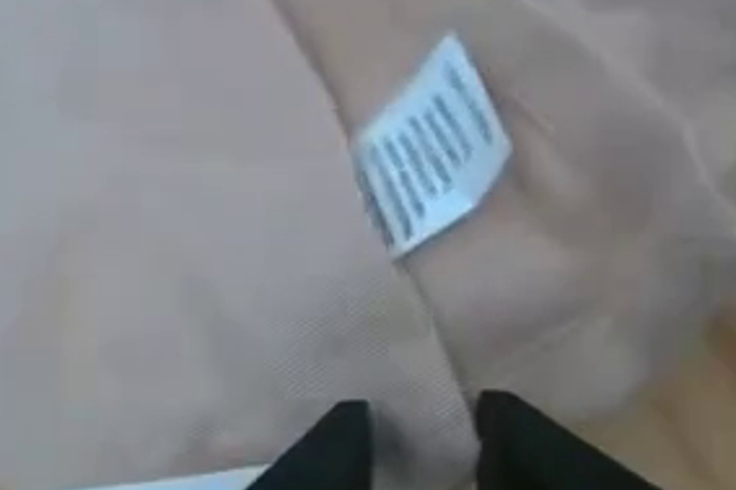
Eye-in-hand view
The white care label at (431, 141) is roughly 0.9 inches across.
